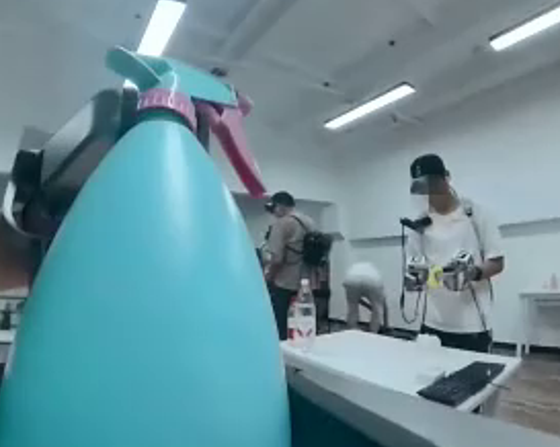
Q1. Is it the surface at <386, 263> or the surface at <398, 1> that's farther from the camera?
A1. surface at <386, 263>

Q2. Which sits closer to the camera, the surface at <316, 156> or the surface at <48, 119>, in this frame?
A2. surface at <48, 119>

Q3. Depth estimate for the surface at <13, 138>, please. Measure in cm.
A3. 353

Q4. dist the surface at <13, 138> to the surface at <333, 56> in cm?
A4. 523

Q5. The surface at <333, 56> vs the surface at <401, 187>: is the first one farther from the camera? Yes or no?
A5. no

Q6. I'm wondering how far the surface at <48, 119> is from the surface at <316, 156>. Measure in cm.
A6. 565

